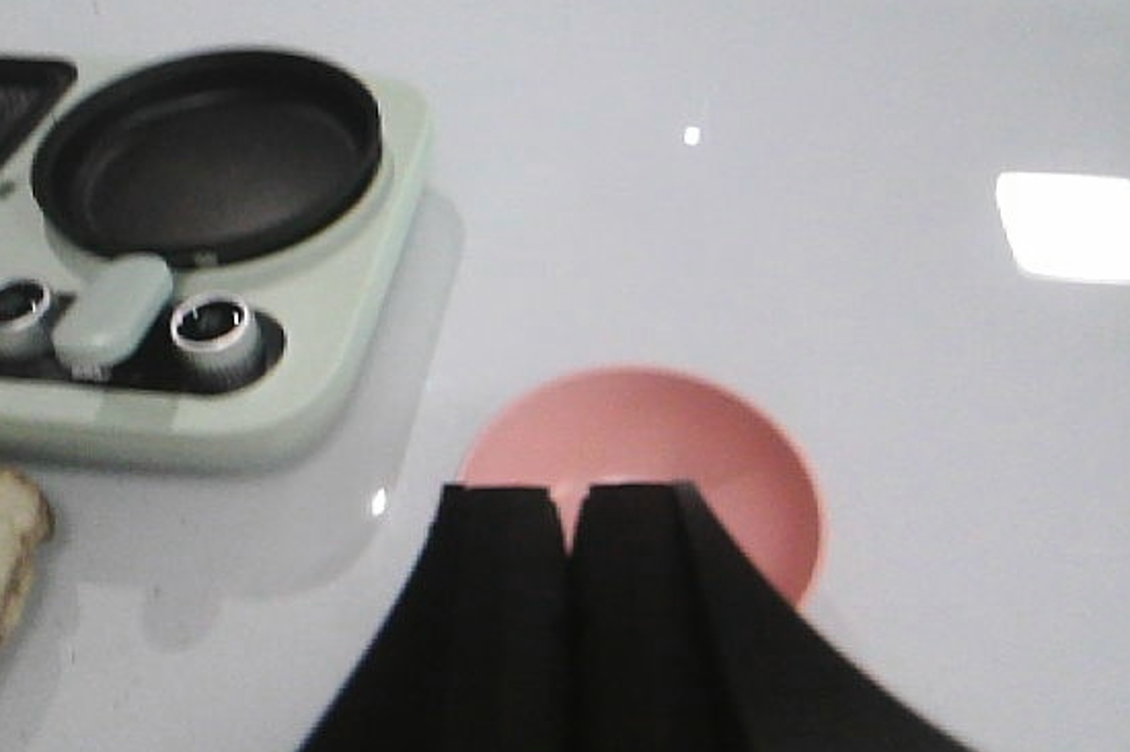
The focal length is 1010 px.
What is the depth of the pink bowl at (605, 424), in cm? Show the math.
Actual size ≈ 12.7 cm
Edge pixels: (492, 421), (821, 511)
Apparent size = √((821 − 492)² + (511 − 421)²) = 341 px
Distance = focal length × actual size ÷ apparent size = 1010 × 12.7 ÷ 341 = 37.6 cm
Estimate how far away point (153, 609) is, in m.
0.409
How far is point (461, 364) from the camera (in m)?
0.493
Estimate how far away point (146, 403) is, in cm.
40.6
